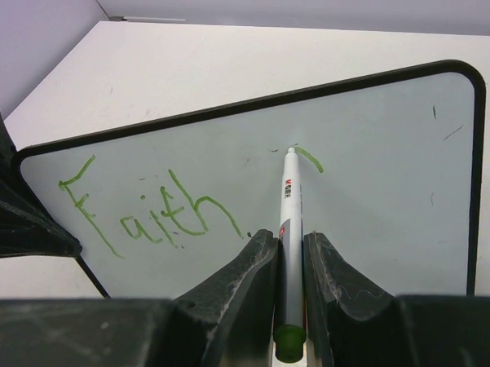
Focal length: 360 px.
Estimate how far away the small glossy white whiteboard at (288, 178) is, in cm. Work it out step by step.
True size ≈ 29.0 cm
Edge pixels: (25, 181), (479, 177)
Size in the image = √((479 - 25)² + (181 - 177)²) = 454 px
Depth = focal length × true size / size in the image = 360 × 29.0 / 454 = 23.0 cm
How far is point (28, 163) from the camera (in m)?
0.227
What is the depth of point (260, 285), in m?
0.087
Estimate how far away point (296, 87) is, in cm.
51.1
